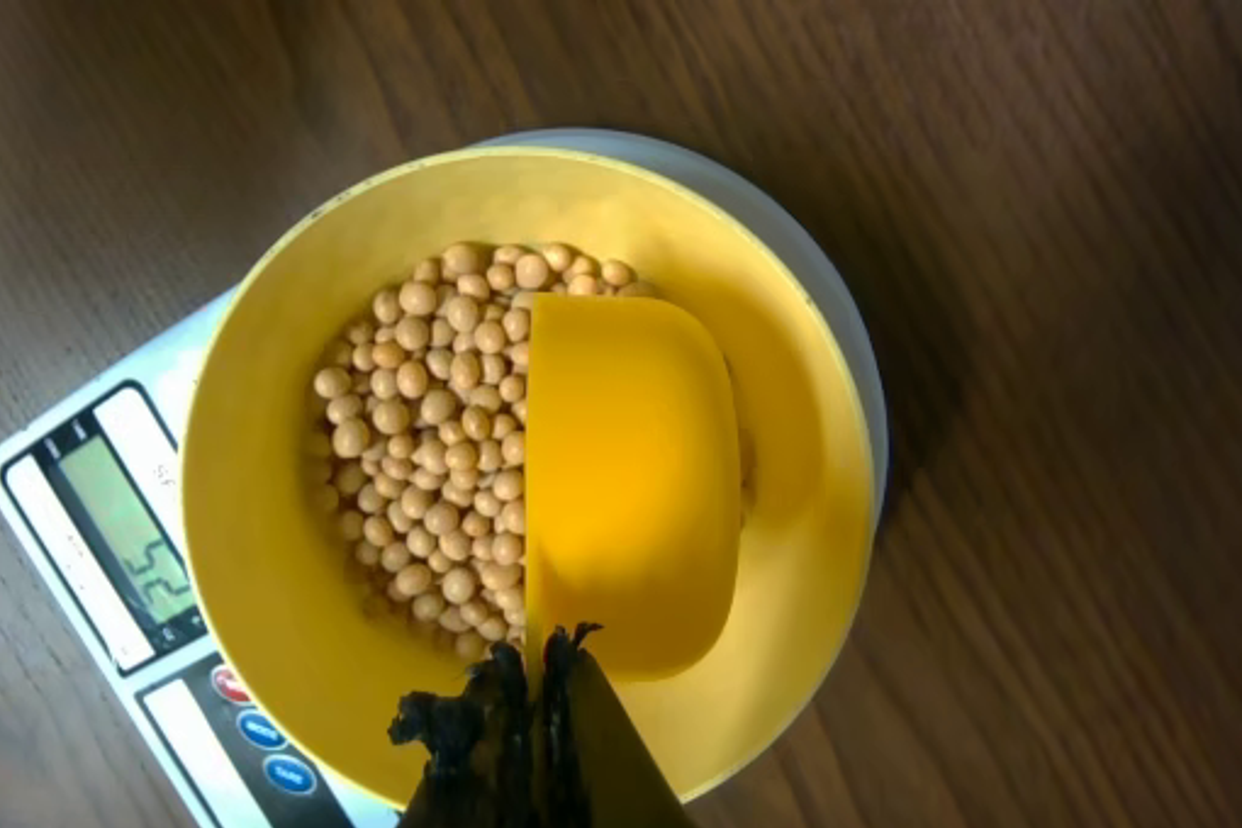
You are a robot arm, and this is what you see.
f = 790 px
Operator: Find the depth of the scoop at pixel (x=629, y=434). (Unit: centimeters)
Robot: approx. 11.9 centimeters
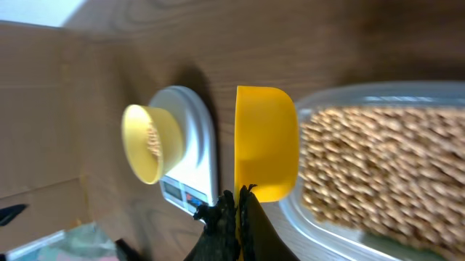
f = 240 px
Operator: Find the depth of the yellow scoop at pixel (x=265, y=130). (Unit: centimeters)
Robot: approx. 11.6 centimeters
